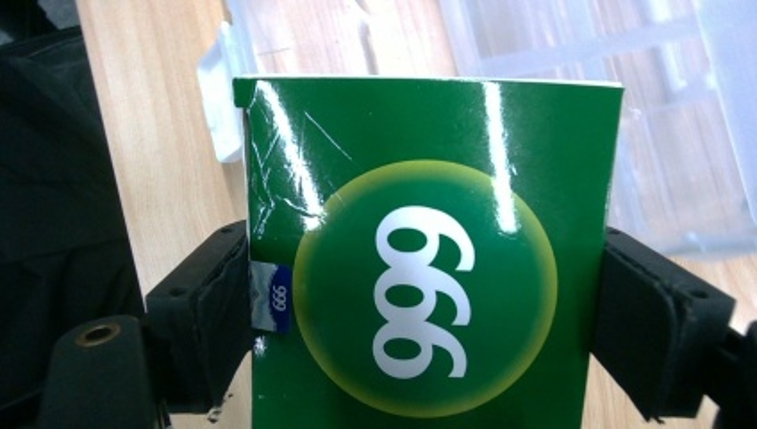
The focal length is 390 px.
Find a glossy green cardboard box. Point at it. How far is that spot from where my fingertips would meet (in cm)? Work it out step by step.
Where the fingertips would meet: at (408, 237), depth ≈ 11.2 cm
Glossy green cardboard box: at (429, 181), depth ≈ 7.6 cm
Forward = object depth - fingertip depth = 7.6 - 11.2 = -3.6 cm
Right of the fingertips ≈ 0.1 cm
Down from the fingertips ≈ -1.3 cm
Distance = √(forward² + right² + down²) = √((-3.6)² + 0.1² + (-1.3)²) = 3.8 cm
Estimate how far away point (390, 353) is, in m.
0.081
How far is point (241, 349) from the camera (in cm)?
8.0
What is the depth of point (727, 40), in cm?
33.4
